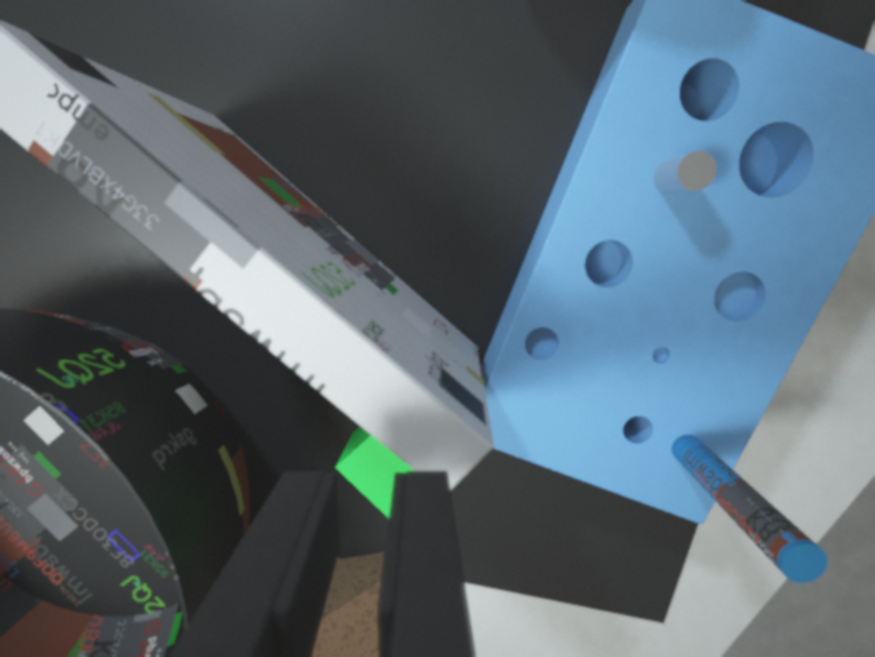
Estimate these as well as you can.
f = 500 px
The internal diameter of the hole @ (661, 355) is 0.7 cm.
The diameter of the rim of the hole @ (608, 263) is 1.7 cm.
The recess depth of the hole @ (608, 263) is 1.3 cm.
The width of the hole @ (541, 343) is 1.3 cm.
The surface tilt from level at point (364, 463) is 0°.
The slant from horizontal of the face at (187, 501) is 87°.
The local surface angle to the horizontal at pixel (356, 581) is 90°.
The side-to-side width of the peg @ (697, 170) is 1.2 cm.
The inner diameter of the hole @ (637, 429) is 1.2 cm.
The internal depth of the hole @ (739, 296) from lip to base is 0.6 cm.
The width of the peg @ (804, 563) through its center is 1.2 cm.
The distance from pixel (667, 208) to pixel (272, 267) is 13.8 cm.
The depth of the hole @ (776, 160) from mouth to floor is 2.0 cm.
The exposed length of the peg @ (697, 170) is 2.0 cm.
